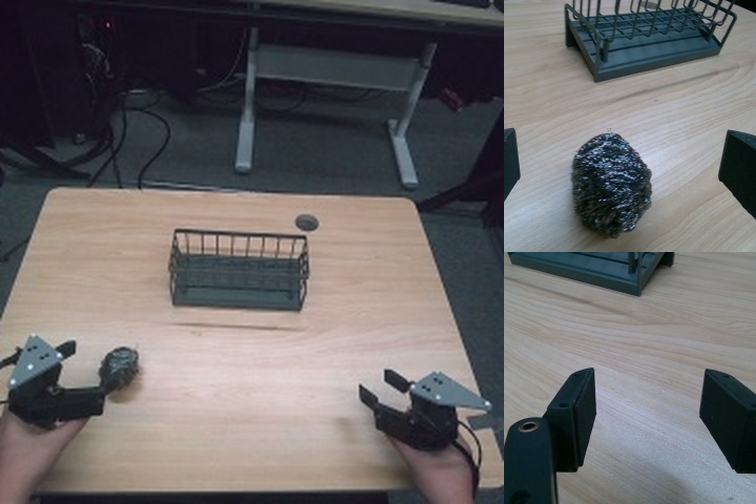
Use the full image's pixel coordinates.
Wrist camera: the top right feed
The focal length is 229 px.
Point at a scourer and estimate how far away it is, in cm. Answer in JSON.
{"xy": [611, 184], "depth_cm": 13.1}
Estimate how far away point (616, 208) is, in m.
0.130
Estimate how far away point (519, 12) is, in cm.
40.1
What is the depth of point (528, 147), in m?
0.203
